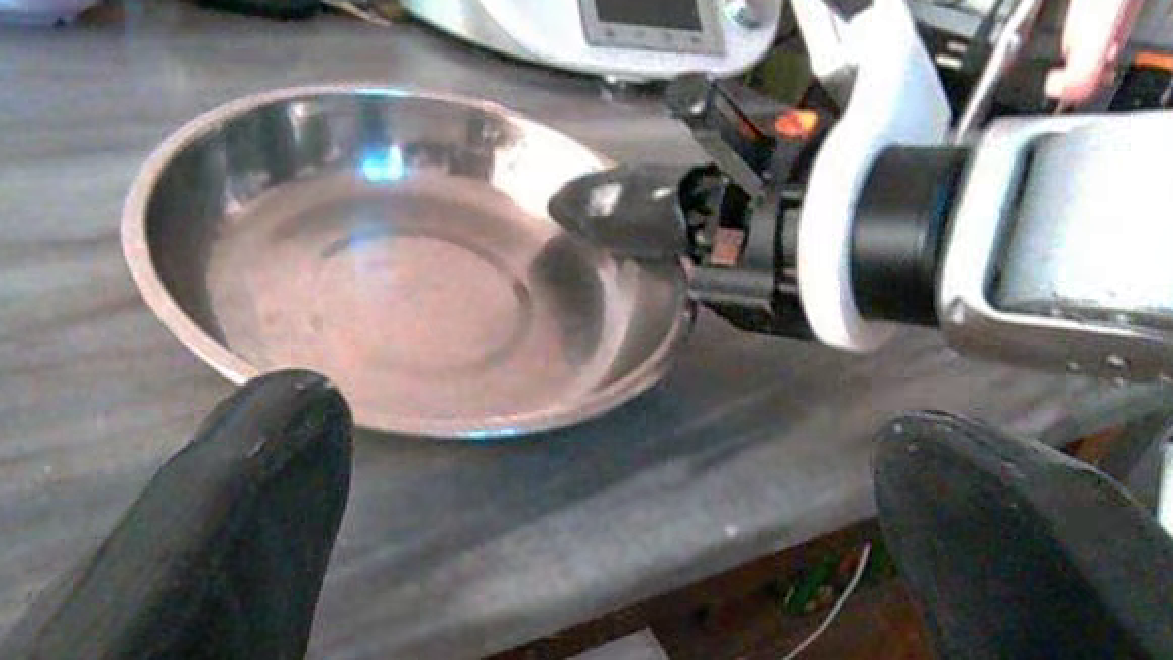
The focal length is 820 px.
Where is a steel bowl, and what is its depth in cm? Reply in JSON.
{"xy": [362, 237], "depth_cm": 29.5}
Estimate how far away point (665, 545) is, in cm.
20.3
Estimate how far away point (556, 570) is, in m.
0.19
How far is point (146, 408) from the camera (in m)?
0.21
